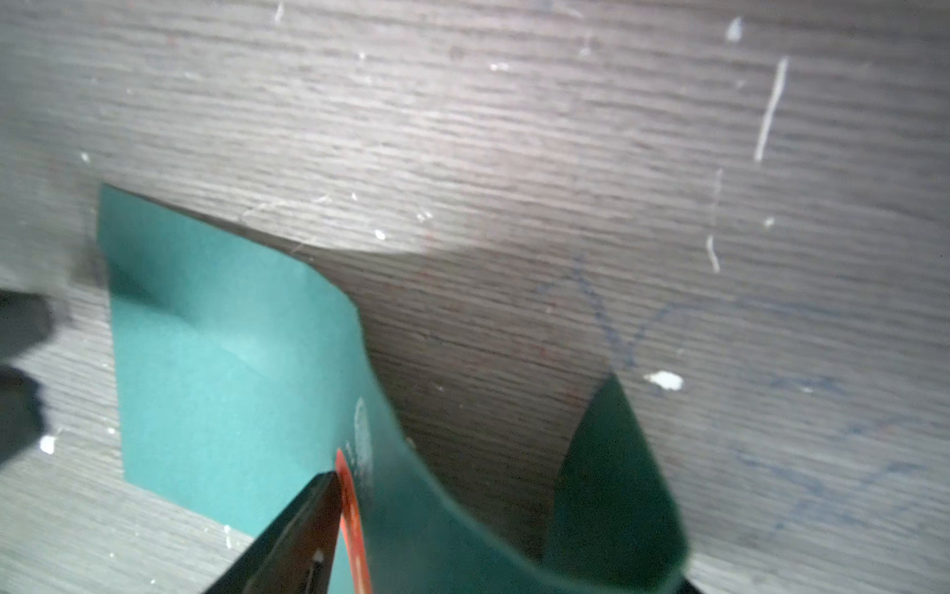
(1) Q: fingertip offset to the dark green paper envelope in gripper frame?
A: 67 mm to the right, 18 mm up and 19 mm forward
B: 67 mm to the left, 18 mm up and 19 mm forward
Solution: B
